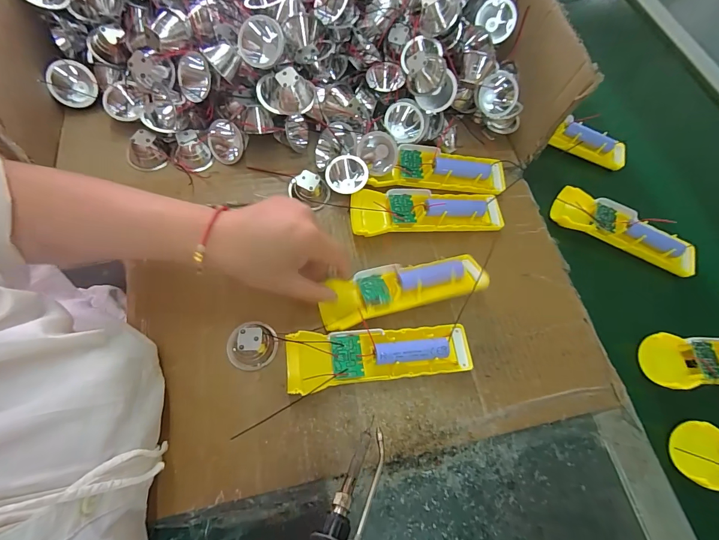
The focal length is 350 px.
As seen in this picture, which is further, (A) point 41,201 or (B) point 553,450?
(B) point 553,450

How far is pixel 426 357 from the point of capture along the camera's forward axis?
0.30 m

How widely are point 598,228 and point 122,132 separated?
0.51 meters

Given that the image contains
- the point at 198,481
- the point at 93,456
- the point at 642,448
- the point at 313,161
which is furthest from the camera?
the point at 313,161

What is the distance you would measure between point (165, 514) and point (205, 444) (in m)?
0.05

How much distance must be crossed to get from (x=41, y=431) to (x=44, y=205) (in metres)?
0.15

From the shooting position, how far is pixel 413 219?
13.94 inches

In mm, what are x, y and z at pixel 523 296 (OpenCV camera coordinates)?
(163, 27, 351)

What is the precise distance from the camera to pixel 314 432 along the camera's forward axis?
0.964 ft

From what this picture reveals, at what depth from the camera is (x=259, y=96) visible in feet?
1.14

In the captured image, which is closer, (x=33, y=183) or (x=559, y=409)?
(x=33, y=183)

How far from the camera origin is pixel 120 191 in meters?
0.26

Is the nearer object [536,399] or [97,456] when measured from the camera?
[97,456]

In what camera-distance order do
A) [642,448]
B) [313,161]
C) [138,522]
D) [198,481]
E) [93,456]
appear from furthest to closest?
1. [313,161]
2. [642,448]
3. [198,481]
4. [138,522]
5. [93,456]

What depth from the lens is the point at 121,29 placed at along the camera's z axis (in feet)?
1.11

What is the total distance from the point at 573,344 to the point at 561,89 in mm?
247

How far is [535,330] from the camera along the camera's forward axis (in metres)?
0.34

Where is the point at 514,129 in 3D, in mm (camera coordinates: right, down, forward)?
(179, -162, 406)

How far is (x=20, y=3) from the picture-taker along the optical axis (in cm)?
31.7

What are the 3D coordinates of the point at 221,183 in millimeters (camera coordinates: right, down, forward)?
(-144, -90, 368)

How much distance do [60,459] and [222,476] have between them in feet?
0.41

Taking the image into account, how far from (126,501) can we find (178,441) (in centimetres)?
7.2

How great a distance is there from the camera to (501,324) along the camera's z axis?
1.116ft
